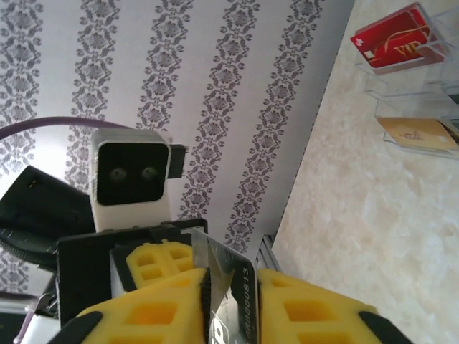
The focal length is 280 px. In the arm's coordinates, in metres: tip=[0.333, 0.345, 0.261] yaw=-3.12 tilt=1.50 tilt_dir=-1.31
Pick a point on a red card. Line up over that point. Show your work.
Red card: pixel (393, 39)
Spot straight below the gripper: right of the picture
Gap right in the picture ≈ 0.060 m (as if seen from straight overhead; perspective puts the point's pixel left of the landing spot)
Gap up in the picture ≈ 0.236 m
Picture right, in the arm's axes = (cos(yaw), sin(yaw)) = (cos(-3.12), sin(-3.12)) = (-1.000, -0.022)
Picture up, in the arm's axes = (-sin(yaw), cos(yaw)) = (0.022, -1.000)
Move = gap right × picture right + gap up × picture up = 0.060 × (-1.000, -0.022) + 0.236 × (0.022, -1.000) = (-0.055, -0.237) m
Target = tip + move = (0.333, 0.345) + (-0.055, -0.237) = (0.278, 0.108) m
Length of the move = √((-0.055)² + (-0.237)²) = 0.243 m
Already lined up (within 0.02 m)? 0.243 ≥ 0.02, so no
